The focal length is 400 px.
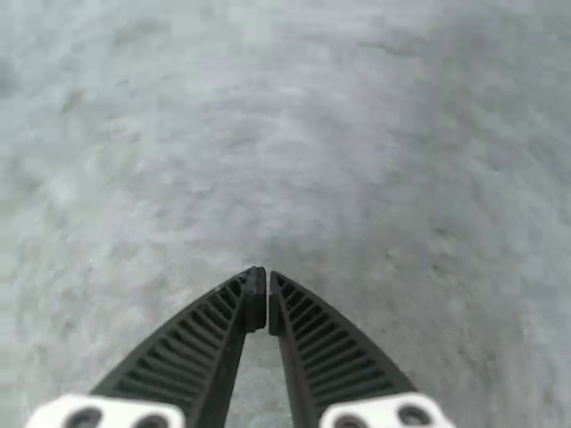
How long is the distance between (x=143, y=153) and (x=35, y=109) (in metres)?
0.044

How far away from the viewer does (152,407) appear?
0.071m

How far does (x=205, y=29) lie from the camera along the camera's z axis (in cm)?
15.0

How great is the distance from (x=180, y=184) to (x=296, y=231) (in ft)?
0.147

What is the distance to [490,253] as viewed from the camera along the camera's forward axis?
0.139 m

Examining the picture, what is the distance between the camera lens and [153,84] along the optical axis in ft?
0.485

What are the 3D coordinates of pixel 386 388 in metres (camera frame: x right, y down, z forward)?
(0.019, 0.036, 0.083)

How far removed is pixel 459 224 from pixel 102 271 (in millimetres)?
125

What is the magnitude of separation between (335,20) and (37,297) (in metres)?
0.145

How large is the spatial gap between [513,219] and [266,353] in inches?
3.80

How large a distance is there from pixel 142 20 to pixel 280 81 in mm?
57

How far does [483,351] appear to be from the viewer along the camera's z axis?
0.445 feet

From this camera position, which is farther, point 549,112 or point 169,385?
point 549,112

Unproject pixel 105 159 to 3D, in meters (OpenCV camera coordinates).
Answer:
(-0.068, -0.020, 0.145)

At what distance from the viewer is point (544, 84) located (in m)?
0.144

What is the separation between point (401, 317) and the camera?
5.40 inches

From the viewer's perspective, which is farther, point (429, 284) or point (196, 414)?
point (429, 284)

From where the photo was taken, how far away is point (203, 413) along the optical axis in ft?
0.257

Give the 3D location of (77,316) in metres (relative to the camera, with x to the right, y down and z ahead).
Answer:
(-0.075, 0.035, 0.139)

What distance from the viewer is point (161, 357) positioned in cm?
9.0

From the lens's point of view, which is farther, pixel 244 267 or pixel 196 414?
pixel 244 267
